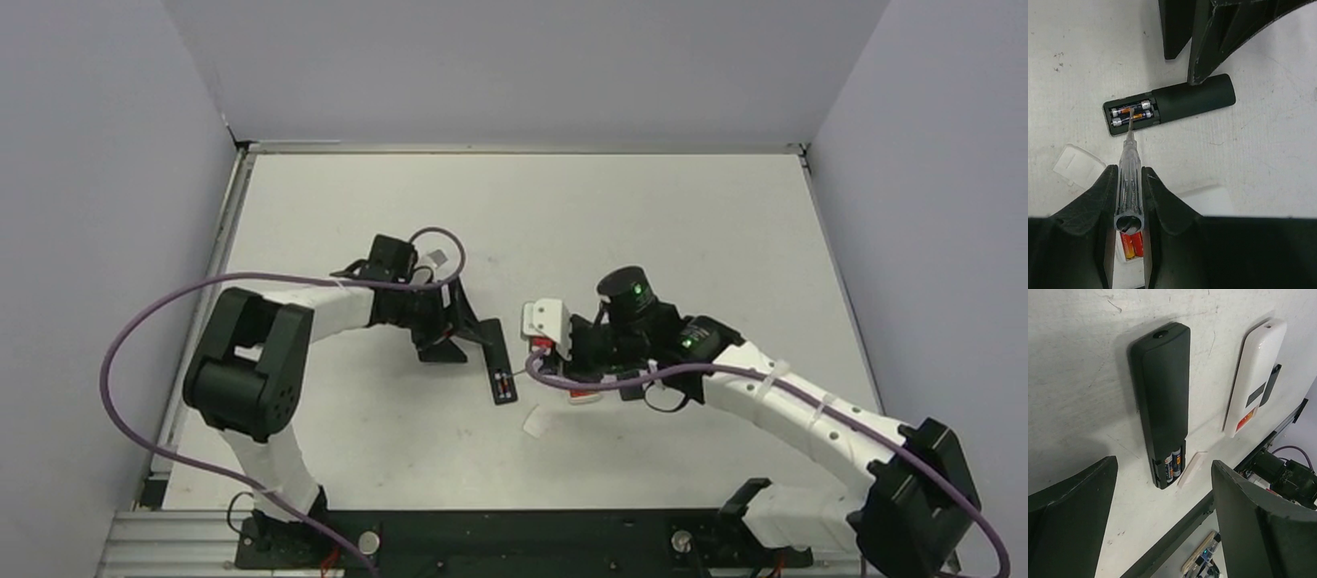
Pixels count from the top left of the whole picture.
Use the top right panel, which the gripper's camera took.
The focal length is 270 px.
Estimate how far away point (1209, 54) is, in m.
0.23
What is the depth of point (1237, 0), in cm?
19.2
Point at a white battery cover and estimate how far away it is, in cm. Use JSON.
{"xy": [1078, 165], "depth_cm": 28.1}
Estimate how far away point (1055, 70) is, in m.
0.29
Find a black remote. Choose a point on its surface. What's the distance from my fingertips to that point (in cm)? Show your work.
Where the fingertips would meet: pixel (1129, 174), depth ≈ 14.9 cm
Black remote: pixel (1191, 100), depth ≈ 29.7 cm
Forward = object depth − fingertip depth = 29.7 − 14.9 = 14.8 cm
Right of the fingertips ≈ 6.6 cm
Down from the fingertips ≈ -6.3 cm
Total distance = √(forward² + right² + down²) = √(14.8² + 6.6² + (-6.3)²) = 17.4 cm
